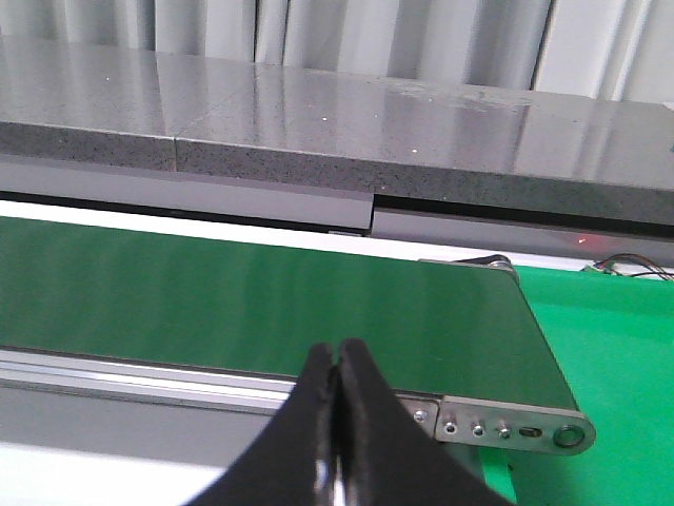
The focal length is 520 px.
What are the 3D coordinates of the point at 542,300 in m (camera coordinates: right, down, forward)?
(0.199, 0.057, 0.497)

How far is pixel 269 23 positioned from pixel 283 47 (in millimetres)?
55

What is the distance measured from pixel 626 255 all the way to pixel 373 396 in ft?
1.96

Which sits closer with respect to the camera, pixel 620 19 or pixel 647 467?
pixel 647 467

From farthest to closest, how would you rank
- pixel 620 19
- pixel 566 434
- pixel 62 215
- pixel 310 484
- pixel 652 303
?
pixel 620 19
pixel 62 215
pixel 652 303
pixel 566 434
pixel 310 484

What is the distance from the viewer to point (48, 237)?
393 mm

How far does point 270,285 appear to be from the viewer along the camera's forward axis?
1.189 feet

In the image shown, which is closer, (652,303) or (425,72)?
(652,303)

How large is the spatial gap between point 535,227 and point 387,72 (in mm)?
611

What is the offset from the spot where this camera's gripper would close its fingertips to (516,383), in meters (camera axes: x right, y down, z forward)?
(0.099, 0.048, 0.175)

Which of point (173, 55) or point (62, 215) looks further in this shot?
point (173, 55)

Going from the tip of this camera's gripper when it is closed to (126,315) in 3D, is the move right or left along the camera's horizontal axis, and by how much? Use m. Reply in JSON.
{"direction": "left", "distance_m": 0.129}

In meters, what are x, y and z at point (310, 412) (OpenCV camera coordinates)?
(-0.004, 0.027, 0.083)

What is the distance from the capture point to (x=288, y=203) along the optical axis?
1.930ft

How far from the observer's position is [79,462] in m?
0.30

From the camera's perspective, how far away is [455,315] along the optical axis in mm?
348

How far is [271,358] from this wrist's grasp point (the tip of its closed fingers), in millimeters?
183

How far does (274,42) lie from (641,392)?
3.089 feet

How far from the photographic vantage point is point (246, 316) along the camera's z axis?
0.33 meters

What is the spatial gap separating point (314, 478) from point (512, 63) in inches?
45.01

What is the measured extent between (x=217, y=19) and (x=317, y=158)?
26.68 inches

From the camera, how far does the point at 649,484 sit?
0.32 meters

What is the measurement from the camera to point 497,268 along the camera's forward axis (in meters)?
0.41

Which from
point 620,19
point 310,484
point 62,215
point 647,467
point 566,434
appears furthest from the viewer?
point 620,19

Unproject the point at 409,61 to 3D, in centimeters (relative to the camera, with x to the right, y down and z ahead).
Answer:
(16.2, -38.4, 111.8)

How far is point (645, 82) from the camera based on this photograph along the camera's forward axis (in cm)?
105.8

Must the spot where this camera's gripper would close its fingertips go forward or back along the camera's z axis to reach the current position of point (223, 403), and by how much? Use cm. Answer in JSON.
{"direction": "forward", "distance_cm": 17.1}
